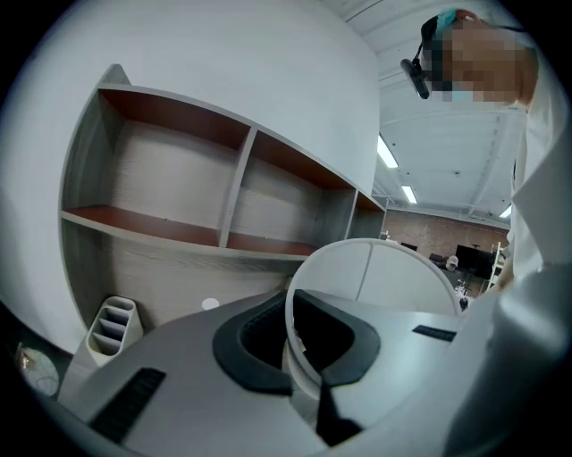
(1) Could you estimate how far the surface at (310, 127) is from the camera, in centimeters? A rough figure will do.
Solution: 40 cm
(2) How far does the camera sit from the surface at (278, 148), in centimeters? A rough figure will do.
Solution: 26 cm
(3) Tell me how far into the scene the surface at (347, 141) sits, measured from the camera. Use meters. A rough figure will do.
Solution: 0.50 m
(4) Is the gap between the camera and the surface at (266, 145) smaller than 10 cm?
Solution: no
